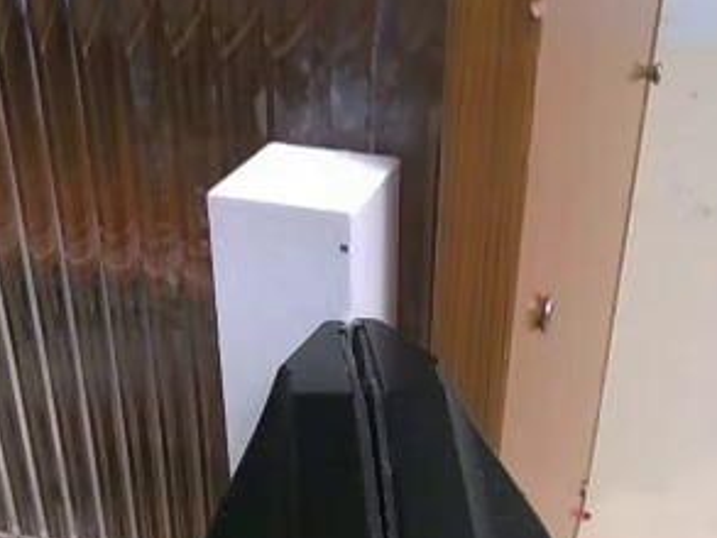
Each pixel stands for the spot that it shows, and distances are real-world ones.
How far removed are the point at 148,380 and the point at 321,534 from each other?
0.238ft

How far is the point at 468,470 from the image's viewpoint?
3.08 inches

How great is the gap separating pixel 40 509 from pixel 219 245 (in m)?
0.076

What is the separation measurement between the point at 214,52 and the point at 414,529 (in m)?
0.065

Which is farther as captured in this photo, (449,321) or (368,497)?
(449,321)

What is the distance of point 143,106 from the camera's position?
12.1 centimetres

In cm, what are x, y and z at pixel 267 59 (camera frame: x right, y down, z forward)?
(-1.1, -2.4, 11.2)

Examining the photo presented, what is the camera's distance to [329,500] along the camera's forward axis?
0.246ft

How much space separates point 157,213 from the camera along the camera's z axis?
12.7 centimetres

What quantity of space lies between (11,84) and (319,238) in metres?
0.053

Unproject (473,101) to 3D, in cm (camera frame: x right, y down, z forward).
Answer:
(1.2, -1.8, 10.6)

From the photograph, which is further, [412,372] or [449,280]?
[449,280]

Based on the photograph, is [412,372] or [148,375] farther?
[148,375]

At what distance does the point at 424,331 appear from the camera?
11.8cm

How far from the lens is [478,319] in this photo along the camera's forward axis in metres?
0.117

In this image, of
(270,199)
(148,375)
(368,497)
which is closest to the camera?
(368,497)

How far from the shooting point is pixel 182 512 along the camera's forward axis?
147 millimetres

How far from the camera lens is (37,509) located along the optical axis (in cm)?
15.7

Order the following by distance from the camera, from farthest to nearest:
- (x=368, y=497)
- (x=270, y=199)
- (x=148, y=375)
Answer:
1. (x=148, y=375)
2. (x=270, y=199)
3. (x=368, y=497)

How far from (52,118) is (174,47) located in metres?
0.022

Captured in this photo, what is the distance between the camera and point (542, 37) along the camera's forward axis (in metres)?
0.102

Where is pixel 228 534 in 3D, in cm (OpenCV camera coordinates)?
(-1.0, 2.0, 7.3)
